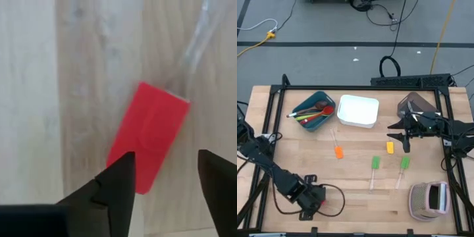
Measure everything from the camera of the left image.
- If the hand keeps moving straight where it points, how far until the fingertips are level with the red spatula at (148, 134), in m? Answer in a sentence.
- The forward distance from the fingertips along the gripper's pointing direction to the red spatula at (148, 134) is 0.012m.
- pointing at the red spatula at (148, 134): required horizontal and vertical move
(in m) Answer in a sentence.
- To aim the arm at the red spatula at (148, 134), jog it 0.008m to the left and 0.007m up.
